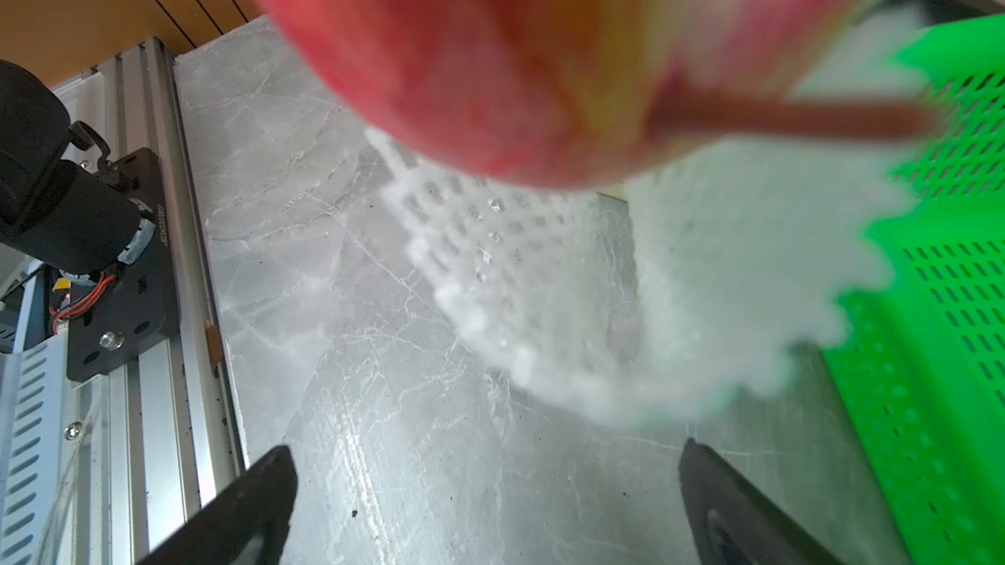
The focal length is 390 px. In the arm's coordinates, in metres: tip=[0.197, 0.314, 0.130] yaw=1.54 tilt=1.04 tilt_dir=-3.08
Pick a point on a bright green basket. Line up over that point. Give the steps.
Bright green basket: at (947, 366)
Where the gripper would land: (530, 492)
Error right in the picture: about 0.120 m
Error up in the picture: about 0.023 m
Picture right, in the arm's axes = (cos(yaw), sin(yaw)) = (cos(1.54), sin(1.54)) = (0.031, 1.000)
Picture up, in the arm's axes = (-sin(yaw), cos(yaw)) = (-1.000, 0.031)
Move = error right * picture right + error up * picture up = 0.120 * (0.031, 1.000) + 0.023 * (-1.000, 0.031) = (-0.019, 0.121) m
New position = tip + move = (0.197, 0.314) + (-0.019, 0.121) = (0.178, 0.435) m
Length of the move = sqrt((-0.019)^2 + 0.121^2) = 0.122 m
Lined up to begin with (within 0.02 m)? 0.122 >= 0.02, so no
